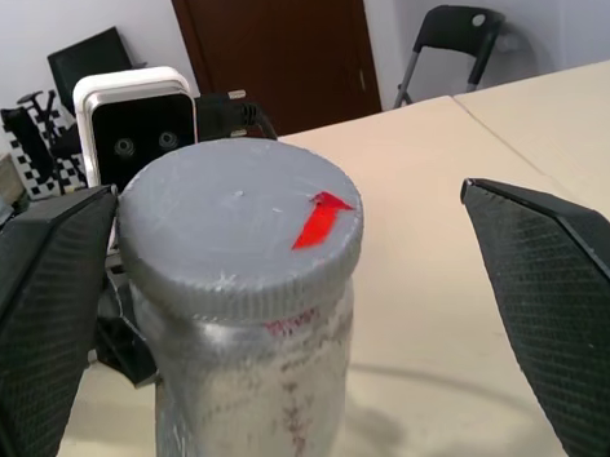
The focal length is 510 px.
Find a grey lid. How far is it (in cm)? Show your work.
Location: (215, 216)
Edges: (119, 230), (362, 230)
Apparent span = 362 - 119 = 243 px
Actual span ≈ 4.4 cm
Distance = focal length · actual span / apparent span = 510 · 4.4 / 243 = 9.2 cm
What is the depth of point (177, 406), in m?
0.101
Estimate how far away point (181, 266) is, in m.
0.083
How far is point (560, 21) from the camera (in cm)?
97.2
